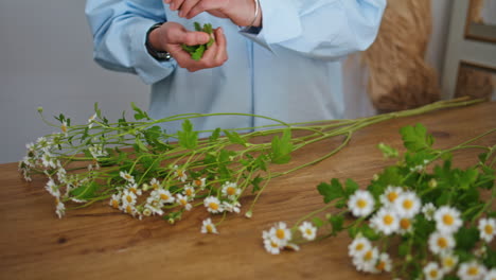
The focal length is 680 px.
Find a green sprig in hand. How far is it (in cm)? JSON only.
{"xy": [199, 48], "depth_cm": 97.4}
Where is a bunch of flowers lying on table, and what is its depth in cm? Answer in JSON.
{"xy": [175, 162], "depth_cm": 76.9}
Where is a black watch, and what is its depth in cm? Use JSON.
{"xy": [152, 50], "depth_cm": 113.1}
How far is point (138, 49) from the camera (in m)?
1.135
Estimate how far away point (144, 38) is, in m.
1.122
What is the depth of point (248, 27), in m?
1.019
